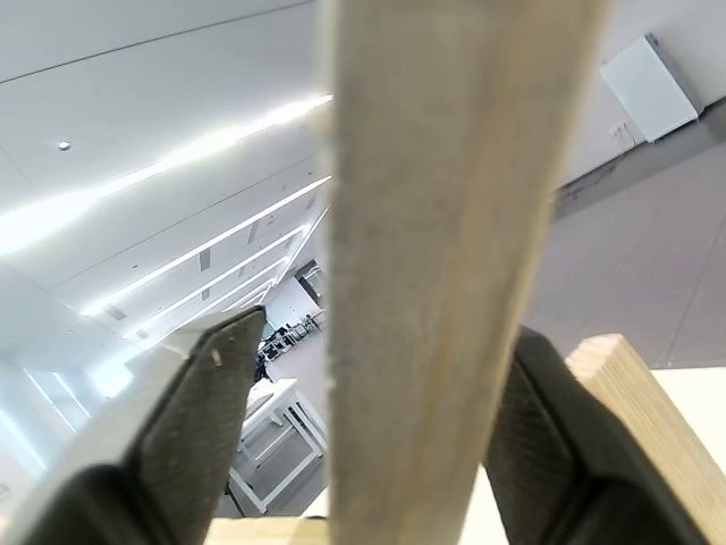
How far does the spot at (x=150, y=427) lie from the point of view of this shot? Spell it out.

six centimetres

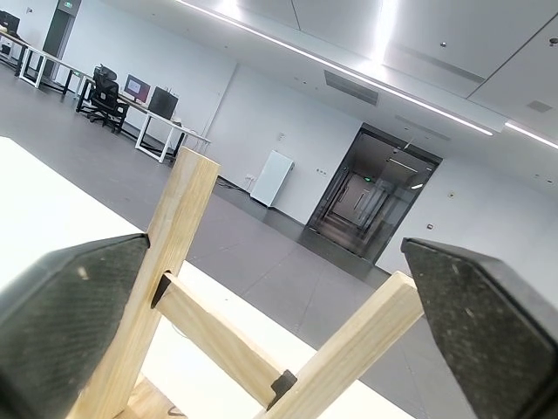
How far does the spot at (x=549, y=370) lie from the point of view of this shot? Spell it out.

four centimetres

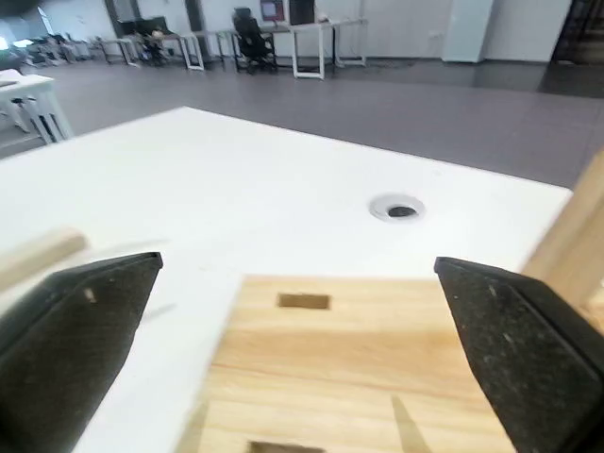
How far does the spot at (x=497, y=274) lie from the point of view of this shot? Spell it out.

seven centimetres

